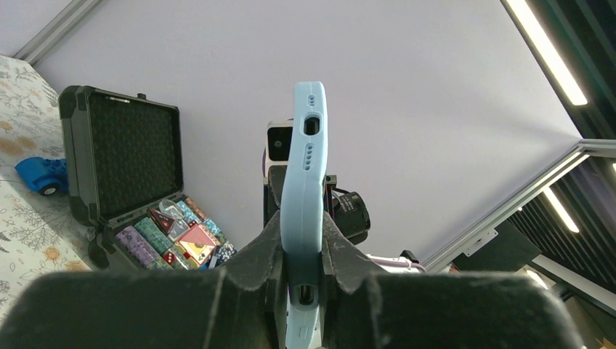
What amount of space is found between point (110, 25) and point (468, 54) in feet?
2.816

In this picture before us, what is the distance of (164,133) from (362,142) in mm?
475

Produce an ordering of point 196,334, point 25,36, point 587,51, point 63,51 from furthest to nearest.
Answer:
point 587,51 → point 63,51 → point 25,36 → point 196,334

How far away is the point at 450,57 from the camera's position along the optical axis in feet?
2.473

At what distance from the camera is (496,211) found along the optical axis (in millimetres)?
824

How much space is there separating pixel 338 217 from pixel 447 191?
1.763 ft

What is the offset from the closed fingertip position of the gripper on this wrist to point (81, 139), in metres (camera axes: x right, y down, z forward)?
(-0.331, -0.074, 0.302)

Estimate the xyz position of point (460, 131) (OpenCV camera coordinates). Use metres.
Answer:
(0.385, -0.119, 0.791)

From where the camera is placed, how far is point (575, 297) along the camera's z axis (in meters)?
3.885

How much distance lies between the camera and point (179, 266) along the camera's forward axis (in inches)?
21.59

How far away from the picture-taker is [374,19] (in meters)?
0.736

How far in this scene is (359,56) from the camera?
29.59 inches

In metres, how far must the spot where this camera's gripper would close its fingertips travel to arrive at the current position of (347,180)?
0.668

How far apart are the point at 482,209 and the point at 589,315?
4.372m

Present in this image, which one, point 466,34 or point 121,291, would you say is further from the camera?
point 466,34

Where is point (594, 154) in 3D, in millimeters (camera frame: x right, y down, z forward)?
(713, -58, 773)

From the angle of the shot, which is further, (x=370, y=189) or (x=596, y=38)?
(x=596, y=38)

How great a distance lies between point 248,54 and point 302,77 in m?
0.141

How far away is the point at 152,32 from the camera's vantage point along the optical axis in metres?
0.737

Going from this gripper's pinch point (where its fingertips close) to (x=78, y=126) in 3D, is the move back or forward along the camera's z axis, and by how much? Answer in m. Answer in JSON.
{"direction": "forward", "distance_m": 0.300}

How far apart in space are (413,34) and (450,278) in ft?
2.710

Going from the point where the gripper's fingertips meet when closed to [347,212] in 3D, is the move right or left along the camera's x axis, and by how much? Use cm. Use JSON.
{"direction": "right", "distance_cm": 5.1}

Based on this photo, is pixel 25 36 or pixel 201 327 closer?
pixel 201 327

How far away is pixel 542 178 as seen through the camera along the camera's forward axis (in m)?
0.807

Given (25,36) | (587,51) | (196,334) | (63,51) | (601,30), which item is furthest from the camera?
(587,51)

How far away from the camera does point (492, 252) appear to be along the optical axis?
932 millimetres

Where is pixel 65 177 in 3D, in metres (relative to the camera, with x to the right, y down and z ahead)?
(-0.399, -0.001, 0.506)
